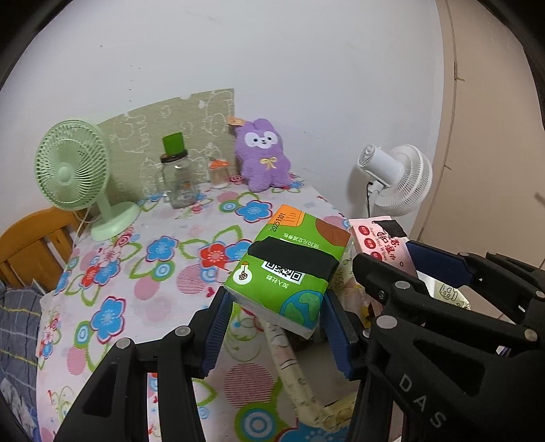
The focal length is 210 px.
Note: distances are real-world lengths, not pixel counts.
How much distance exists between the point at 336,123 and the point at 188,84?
510mm

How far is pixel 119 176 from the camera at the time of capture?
0.496m

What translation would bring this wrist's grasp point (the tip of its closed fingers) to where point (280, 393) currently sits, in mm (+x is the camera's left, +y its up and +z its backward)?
(-6, -137, -53)

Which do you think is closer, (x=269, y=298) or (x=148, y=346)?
(x=148, y=346)

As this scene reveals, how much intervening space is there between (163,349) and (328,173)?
0.799 m

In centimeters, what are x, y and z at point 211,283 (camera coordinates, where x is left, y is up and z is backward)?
(10.0, -7.2, -31.2)

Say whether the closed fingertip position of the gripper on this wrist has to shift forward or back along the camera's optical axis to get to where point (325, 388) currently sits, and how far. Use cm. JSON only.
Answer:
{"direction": "forward", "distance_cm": 4.8}

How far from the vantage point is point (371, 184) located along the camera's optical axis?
677 millimetres

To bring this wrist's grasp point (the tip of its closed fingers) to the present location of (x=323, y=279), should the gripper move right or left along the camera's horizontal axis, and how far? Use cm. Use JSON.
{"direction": "right", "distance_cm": 2.6}

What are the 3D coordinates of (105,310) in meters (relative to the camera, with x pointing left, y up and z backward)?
(0.292, -0.126, -0.256)

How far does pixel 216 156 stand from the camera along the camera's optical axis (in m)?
0.589

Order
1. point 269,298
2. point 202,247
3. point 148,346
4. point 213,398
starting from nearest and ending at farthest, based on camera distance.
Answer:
point 148,346 → point 269,298 → point 213,398 → point 202,247

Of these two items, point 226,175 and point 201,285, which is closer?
point 201,285

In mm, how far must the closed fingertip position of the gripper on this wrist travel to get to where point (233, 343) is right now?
152

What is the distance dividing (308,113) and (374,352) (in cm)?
70.8

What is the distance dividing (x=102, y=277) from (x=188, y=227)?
0.736 ft

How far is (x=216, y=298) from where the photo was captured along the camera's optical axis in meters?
0.102

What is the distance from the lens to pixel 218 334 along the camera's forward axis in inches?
3.39

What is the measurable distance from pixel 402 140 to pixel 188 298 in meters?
1.039

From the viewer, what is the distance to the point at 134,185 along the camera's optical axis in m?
0.534

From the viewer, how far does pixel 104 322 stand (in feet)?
0.782

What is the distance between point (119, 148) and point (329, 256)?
0.653 meters

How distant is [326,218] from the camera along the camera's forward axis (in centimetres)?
43.8

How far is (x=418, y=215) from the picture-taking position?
3.546ft

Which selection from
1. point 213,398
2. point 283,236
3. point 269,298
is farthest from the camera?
point 213,398

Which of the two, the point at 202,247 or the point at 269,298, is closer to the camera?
the point at 269,298

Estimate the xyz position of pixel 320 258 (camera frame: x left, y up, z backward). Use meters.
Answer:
(-0.025, -0.012, -0.116)
